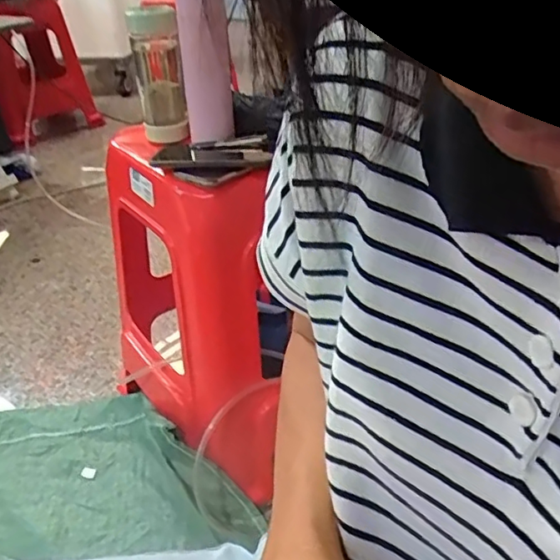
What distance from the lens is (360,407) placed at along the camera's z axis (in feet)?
0.943

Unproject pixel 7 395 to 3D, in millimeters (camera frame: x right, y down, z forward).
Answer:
(-509, 214, 1097)

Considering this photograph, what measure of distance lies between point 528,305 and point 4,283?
53.37 inches

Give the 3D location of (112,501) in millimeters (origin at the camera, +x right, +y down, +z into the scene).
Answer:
(-256, 338, 900)

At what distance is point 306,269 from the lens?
0.300 meters

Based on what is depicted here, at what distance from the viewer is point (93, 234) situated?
1529mm

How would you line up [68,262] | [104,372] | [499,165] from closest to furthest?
[499,165] < [104,372] < [68,262]

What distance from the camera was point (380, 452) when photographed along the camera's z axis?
28.8 centimetres

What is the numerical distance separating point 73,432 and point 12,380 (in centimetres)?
21.1

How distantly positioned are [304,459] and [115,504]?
650mm

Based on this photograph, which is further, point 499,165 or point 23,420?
point 23,420

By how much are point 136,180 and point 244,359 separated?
0.275 m

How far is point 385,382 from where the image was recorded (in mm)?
276

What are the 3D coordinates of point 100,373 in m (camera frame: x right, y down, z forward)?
(-0.347, 0.180, 1.136)

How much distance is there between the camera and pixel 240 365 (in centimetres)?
78.4

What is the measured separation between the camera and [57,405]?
1.070 meters

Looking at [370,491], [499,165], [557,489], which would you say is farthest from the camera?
[370,491]

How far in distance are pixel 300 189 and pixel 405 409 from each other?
0.115 metres

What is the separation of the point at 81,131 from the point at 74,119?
0.084m

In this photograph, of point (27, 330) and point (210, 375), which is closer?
point (210, 375)

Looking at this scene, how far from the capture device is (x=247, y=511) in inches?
34.61

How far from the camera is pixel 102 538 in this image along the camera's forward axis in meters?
0.851

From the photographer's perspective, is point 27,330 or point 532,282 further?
point 27,330
